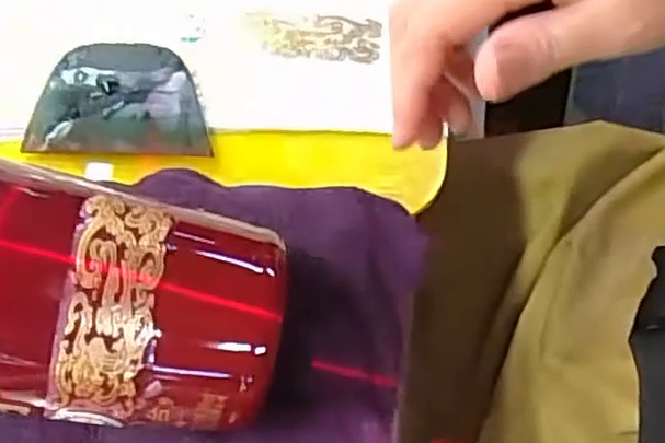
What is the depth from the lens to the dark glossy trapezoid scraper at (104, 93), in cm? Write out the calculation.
Edge pixels: (23, 135), (210, 138)
Real span across the line of sight ~ 9.0 cm
Span in pixels = sqrt((210 - 23)**2 + (138 - 135)**2) = 187 px
Focal length ~ 740 px
Depth = focal length * real span / span in pixels = 740 * 9.0 / 187 = 35.6 cm
